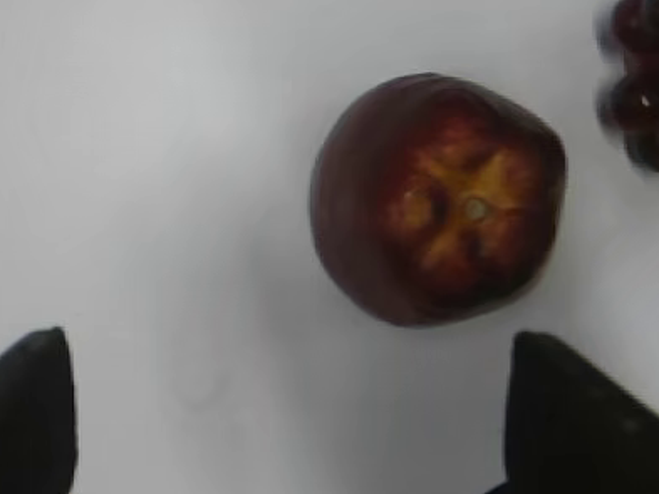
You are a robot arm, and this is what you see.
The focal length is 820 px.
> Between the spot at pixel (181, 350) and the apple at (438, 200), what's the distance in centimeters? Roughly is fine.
12
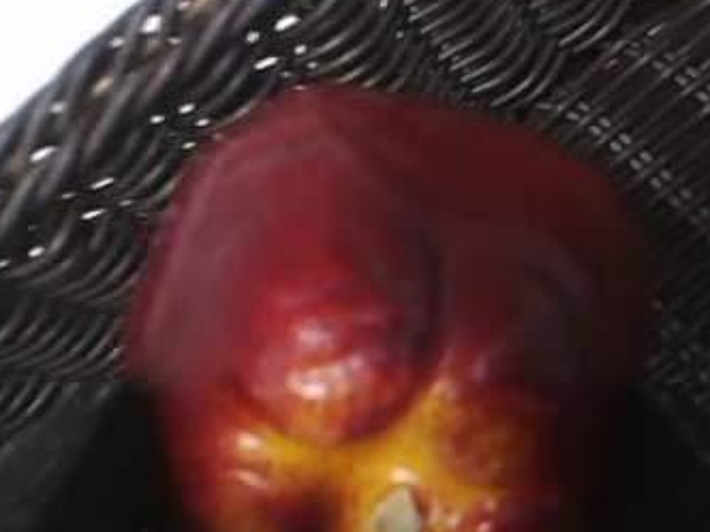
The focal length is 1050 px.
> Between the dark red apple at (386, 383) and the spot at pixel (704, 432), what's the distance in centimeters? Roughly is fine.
3
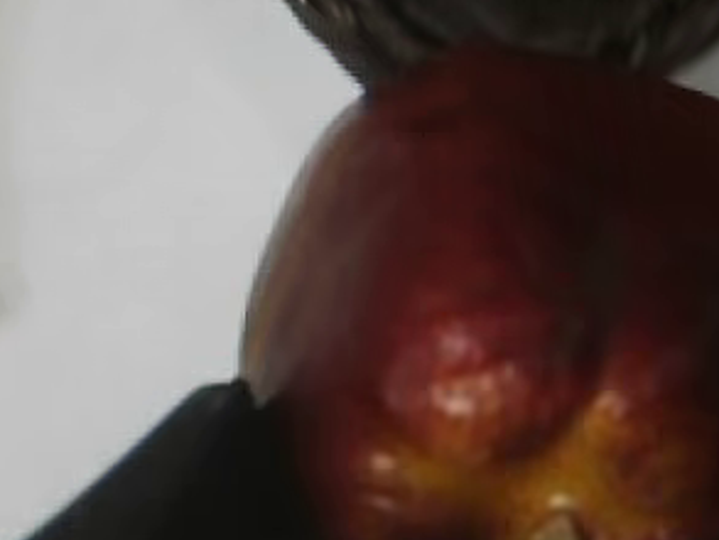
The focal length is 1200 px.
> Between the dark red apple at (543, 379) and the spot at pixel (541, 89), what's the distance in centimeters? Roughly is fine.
3
